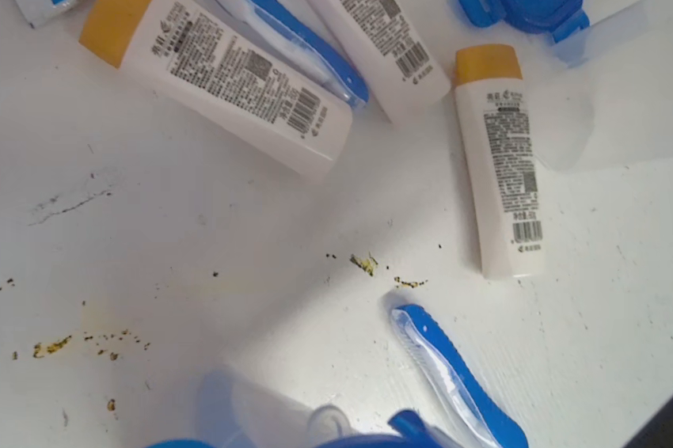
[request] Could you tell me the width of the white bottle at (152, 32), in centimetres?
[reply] about 3.7 centimetres
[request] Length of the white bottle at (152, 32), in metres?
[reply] about 0.122 metres
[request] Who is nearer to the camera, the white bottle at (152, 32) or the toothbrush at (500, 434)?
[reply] the white bottle
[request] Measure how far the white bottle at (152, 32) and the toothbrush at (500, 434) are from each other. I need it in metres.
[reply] about 0.254 metres
